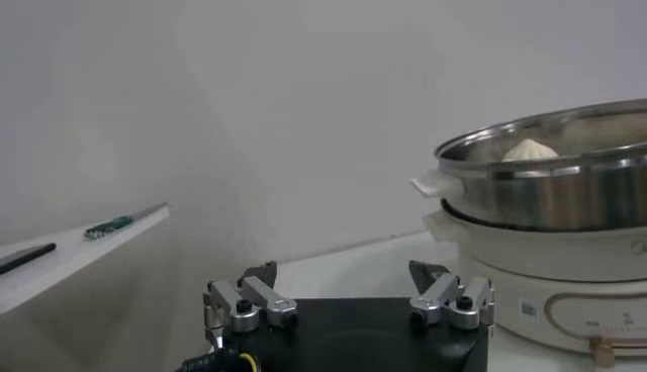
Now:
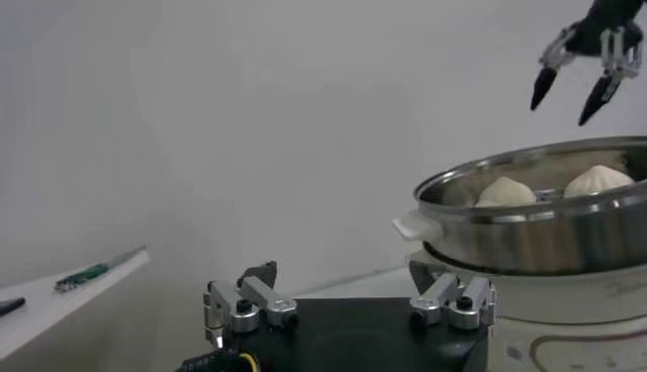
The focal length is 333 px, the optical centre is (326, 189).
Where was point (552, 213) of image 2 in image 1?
[578, 168]
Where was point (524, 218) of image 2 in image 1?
[548, 174]
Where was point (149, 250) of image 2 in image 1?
[170, 207]
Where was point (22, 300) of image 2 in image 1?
[53, 245]
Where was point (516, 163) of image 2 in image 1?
[544, 126]
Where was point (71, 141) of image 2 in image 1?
[95, 97]
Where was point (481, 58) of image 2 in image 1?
[513, 16]
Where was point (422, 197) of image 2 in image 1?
[442, 156]
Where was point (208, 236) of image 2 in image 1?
[227, 194]
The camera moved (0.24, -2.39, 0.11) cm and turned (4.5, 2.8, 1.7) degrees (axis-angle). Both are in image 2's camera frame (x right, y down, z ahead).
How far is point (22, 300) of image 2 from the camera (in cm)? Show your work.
Match in image 1: (53, 245)
Lens distortion: small
With the camera's turn undone = (53, 245) rotated by (-4.5, -2.8, -1.7) degrees = (22, 284)
Shift in y = 284 - 300 = -16 px
Pixels from centre = 284 - 189 = 95 px
Depth = (focal length * move down - pixels from centre * move ahead) / shift = (333 * (-2.39) - 95 * 0.11) / (-16) = (-795.87 - 10.45) / (-16) = -806.32 / (-16) = 50.4 cm
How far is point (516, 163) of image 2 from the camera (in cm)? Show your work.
Match in image 1: (544, 126)
Lens distortion: small
With the camera's turn undone = (544, 126) rotated by (-4.5, -2.8, -1.7) degrees = (518, 148)
Shift in y = 148 - 163 = -15 px
Pixels from centre = 148 - 189 = -41 px
Depth = (focal length * move down - pixels from centre * move ahead) / shift = (333 * (-2.39) - (-41) * 0.11) / (-15) = (-795.87 - (-4.51)) / (-15) = -791.36 / (-15) = 52.8 cm
